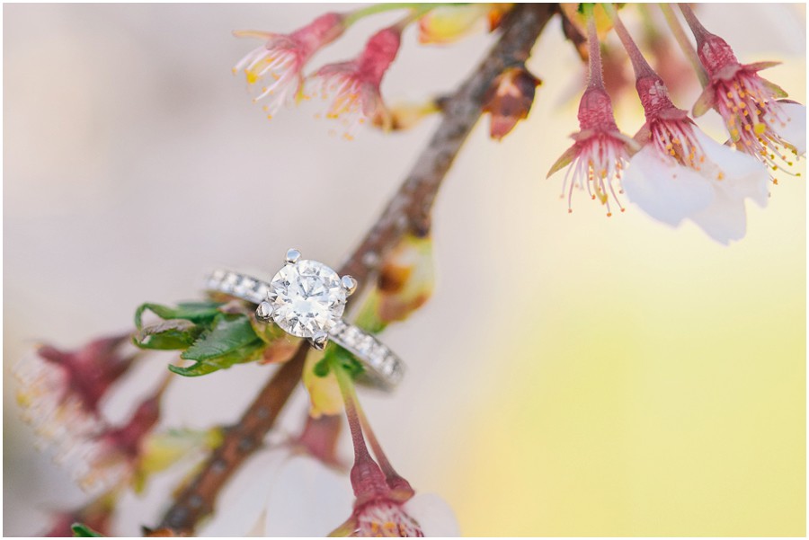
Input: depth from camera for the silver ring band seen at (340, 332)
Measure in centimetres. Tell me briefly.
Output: 10.5 cm, roughly.
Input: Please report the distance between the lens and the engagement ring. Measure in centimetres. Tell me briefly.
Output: It's 10.3 cm away.
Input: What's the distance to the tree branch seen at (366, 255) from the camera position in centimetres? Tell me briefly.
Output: I'd say 11.3 cm.
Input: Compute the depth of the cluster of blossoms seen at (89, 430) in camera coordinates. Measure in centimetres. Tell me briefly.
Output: It's 11.8 cm away.
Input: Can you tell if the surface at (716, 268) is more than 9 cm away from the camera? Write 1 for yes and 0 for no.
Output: 1
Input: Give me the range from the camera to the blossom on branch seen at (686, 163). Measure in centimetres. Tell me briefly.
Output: Somewhere near 9.4 cm.
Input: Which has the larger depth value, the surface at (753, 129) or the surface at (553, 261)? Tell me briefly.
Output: It's the surface at (553, 261).
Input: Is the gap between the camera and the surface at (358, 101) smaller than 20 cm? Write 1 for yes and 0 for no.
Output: 1
